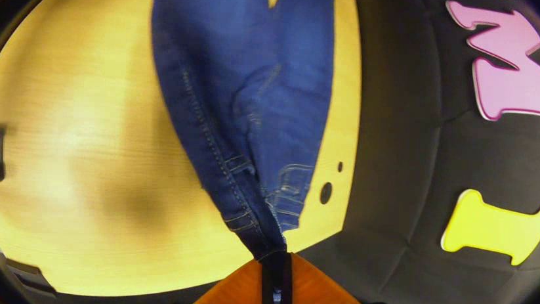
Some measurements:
Which is closer to the camera if you compare the point at x=388, y=43 and the point at x=170, y=274? Format: JSON Answer: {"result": "point at x=170, y=274"}
How far does the point at x=126, y=72 lie from the point of view of this shot in centimeters? Format: JSON Answer: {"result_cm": 16.9}
If I'm looking through this camera, how far away is the point at x=239, y=104 in centimeters? Format: JSON Answer: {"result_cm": 26.5}
Need depth of the point at x=301, y=201 from the camera. Answer in centimeters. Format: JSON Answer: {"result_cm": 37.9}
i need the depth for the point at x=337, y=257
Answer in centimeters. Format: JSON Answer: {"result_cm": 54.3}
Depth of the point at x=140, y=80 from the viewer in centimeters? Format: JSON Answer: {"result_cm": 18.1}
Distance between the point at x=170, y=274 and the point at x=126, y=72 please
Answer in centimeters. Format: JSON Answer: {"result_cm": 29.4}
Compute the norm of the vector from the point at x=239, y=104 to the point at x=140, y=80. Answer in centimeters. Format: JSON Answer: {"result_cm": 13.0}
